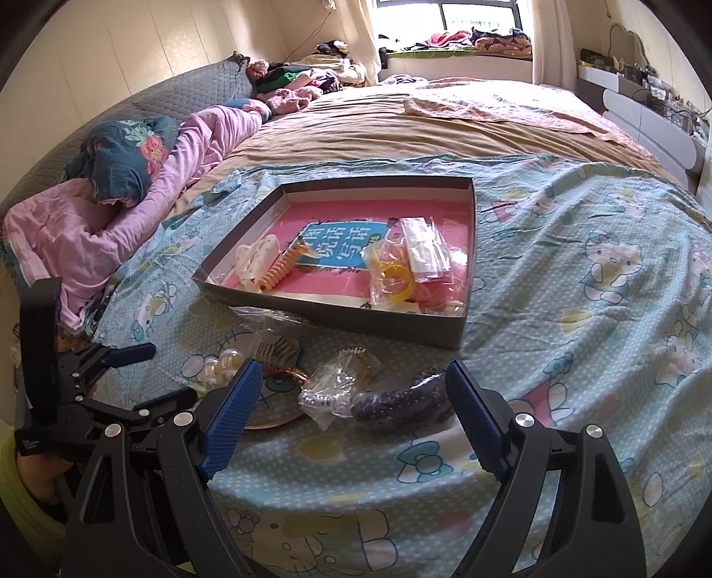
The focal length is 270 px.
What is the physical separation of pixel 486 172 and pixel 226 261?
0.416 metres

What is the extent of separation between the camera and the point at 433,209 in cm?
33.4

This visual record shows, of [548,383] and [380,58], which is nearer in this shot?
[548,383]

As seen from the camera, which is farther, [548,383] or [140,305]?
[140,305]

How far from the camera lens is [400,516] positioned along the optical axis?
12.4 cm

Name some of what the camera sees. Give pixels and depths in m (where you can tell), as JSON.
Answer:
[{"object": "bagged chain", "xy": [338, 387]}, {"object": "box", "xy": [334, 316], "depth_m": 0.224}]

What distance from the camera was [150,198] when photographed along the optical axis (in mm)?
559

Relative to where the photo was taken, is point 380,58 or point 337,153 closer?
point 337,153

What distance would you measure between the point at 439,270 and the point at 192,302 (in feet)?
0.997

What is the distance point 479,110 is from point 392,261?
66.7 cm

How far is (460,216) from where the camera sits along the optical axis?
12.29 inches

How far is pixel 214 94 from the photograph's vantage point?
4.352ft

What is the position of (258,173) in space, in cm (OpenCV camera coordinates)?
(-24.0, -30.0, 61.1)

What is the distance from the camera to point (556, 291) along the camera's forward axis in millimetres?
207

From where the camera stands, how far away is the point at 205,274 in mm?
313

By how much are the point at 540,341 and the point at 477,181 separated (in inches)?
10.46

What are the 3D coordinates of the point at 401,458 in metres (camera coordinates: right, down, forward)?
(0.031, 0.108, 0.152)

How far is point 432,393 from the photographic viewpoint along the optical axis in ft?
0.531
